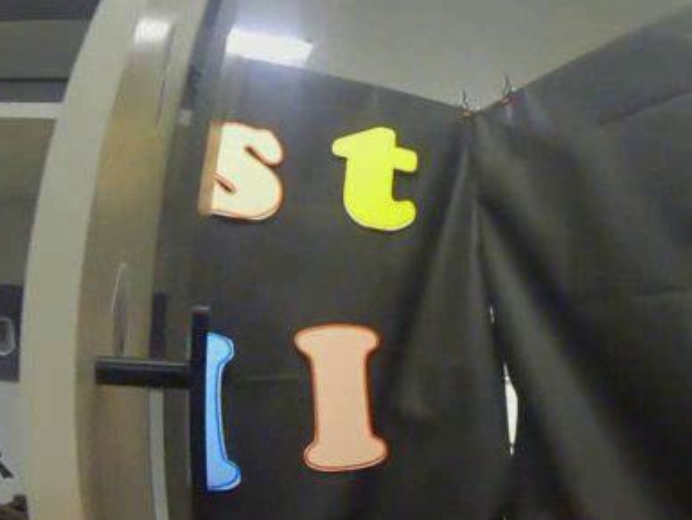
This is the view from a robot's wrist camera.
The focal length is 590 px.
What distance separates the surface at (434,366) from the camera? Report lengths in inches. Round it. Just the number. 51
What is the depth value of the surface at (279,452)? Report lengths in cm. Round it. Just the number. 115
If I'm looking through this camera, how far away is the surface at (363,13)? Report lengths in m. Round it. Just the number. 1.47
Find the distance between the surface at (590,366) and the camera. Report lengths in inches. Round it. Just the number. 38
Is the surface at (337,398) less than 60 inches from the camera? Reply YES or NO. YES
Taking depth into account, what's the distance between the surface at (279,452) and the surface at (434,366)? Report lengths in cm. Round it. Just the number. 42
